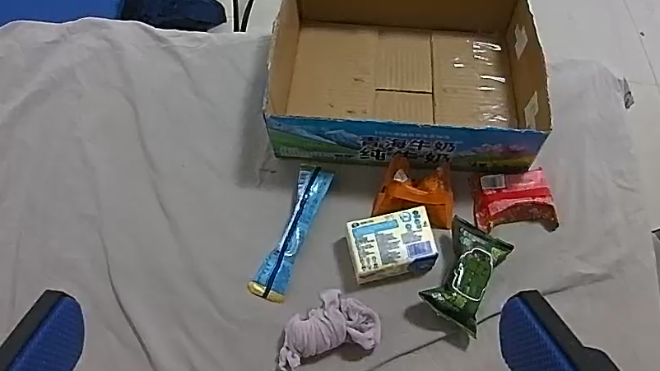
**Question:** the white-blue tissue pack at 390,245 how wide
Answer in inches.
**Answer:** 3.7 inches

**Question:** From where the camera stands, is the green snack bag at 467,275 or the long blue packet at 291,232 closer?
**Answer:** the green snack bag

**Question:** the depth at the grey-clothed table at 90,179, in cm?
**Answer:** 64.0 centimeters

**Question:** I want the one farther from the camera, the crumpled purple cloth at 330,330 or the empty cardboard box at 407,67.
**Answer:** the empty cardboard box

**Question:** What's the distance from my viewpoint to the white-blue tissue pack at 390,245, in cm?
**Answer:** 52.4 centimeters

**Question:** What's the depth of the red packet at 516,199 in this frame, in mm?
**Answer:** 555 millimeters

